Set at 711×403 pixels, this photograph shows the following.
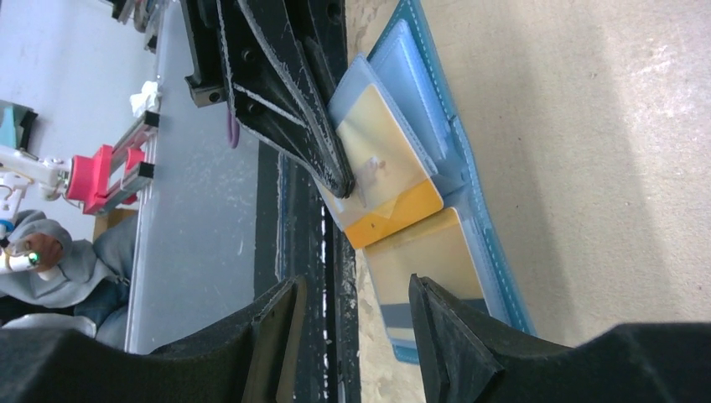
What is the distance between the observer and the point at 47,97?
90.31 inches

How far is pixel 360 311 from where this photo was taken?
285mm

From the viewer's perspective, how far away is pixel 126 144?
2.760 ft

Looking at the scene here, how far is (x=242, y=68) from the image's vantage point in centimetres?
18.1

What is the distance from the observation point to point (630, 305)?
166 mm

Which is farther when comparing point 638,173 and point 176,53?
point 176,53

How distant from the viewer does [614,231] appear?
17.4 cm

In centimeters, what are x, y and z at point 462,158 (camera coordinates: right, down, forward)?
(3.7, -1.7, 13.3)

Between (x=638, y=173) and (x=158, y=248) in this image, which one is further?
(x=158, y=248)

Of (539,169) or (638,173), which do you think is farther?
(539,169)

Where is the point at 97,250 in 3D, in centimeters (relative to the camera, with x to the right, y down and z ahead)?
(-74.6, 12.7, 101.6)

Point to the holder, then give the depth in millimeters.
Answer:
(474, 201), 130 millimeters

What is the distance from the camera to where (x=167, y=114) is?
2.376ft

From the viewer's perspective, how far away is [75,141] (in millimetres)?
2350

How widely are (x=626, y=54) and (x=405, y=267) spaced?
0.15m

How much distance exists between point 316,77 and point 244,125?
2.20 inches

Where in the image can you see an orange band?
(399, 215)

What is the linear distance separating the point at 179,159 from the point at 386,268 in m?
0.57

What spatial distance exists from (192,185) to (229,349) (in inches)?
21.55
